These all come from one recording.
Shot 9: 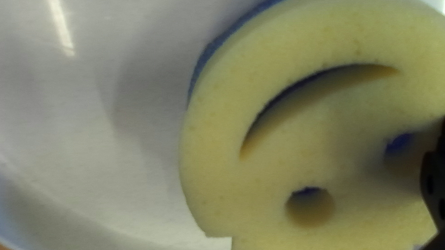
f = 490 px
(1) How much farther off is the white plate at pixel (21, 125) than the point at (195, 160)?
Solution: about 3.5 cm
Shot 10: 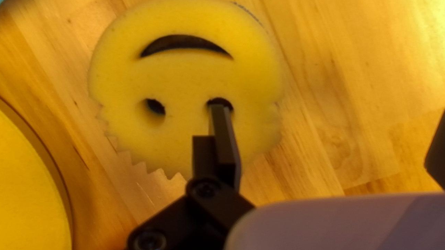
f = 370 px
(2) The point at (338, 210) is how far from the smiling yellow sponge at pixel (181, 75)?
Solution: about 12.2 cm
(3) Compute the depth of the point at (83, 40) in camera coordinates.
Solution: about 21.8 cm
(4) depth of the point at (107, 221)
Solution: about 26.6 cm
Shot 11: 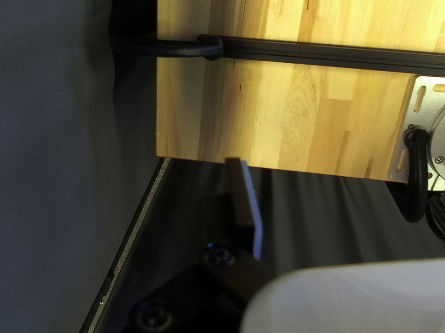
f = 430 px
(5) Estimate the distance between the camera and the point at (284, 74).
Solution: about 48.7 cm
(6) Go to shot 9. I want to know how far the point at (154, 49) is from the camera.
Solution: about 17.2 cm
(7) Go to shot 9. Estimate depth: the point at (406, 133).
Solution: about 14.7 cm
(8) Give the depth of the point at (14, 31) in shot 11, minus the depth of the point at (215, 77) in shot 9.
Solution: 24.2 cm
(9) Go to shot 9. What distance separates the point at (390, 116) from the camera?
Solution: about 14.3 cm
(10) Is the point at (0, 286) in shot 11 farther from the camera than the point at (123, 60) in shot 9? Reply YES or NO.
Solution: YES
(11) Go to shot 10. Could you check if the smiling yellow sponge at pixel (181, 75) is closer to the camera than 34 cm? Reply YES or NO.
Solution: YES
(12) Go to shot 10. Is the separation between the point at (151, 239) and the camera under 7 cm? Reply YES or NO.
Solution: NO
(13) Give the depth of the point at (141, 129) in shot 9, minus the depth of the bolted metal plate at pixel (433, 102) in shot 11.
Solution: -29.8 cm
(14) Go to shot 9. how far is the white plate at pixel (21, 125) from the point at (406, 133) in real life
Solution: about 13.4 cm
